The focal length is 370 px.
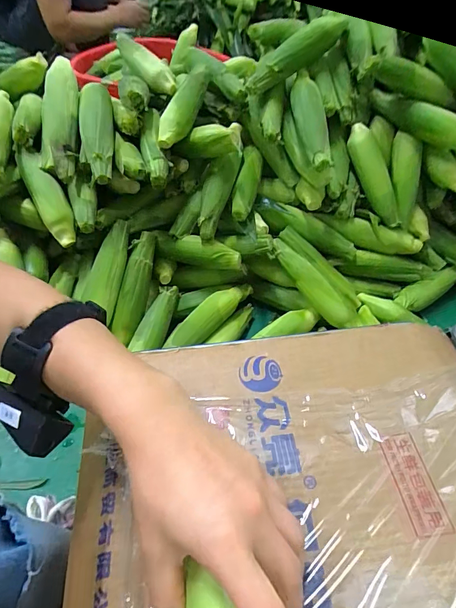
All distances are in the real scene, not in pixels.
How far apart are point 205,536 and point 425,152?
0.840 meters

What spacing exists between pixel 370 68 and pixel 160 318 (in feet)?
1.976

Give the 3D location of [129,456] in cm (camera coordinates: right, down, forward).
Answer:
(-5.9, 9.2, 22.0)

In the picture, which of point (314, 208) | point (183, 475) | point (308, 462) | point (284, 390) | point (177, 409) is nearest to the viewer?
point (183, 475)

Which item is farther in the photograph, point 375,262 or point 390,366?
point 375,262

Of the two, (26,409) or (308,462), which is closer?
(26,409)

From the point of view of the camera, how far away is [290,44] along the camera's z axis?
2.188 feet

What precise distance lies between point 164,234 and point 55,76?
38.0cm

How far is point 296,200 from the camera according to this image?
0.797 metres

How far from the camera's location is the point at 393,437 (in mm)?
316

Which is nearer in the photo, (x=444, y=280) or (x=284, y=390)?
(x=284, y=390)

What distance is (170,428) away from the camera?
225 mm

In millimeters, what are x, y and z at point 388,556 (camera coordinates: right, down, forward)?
(114, 178, 259)

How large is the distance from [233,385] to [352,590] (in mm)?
173

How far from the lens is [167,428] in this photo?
22.4 centimetres

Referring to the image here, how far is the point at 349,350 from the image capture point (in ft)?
1.229

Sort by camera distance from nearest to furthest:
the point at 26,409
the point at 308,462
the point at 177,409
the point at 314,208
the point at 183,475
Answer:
the point at 183,475, the point at 177,409, the point at 26,409, the point at 308,462, the point at 314,208

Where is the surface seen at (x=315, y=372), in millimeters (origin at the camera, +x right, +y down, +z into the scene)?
(85, 66, 356)

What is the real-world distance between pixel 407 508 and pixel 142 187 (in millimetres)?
703

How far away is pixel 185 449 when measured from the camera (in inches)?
8.58

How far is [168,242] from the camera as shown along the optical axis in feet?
2.386

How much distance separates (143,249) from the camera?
710mm

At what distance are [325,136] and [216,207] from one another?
9.62 inches
